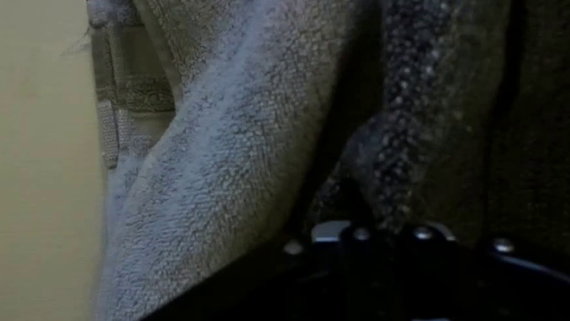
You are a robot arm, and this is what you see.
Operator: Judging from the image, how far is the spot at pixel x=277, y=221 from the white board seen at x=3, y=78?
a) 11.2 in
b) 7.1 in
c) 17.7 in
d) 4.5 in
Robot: b) 7.1 in
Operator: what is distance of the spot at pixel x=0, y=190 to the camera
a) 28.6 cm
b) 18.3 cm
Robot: a) 28.6 cm
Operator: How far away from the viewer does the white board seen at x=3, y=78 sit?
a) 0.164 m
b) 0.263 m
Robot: b) 0.263 m
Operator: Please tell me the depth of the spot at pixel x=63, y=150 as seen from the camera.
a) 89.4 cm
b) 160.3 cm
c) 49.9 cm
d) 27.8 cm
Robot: d) 27.8 cm
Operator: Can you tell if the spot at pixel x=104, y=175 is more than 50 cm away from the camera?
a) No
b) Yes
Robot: a) No
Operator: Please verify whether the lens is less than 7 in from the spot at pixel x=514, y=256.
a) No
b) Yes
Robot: b) Yes
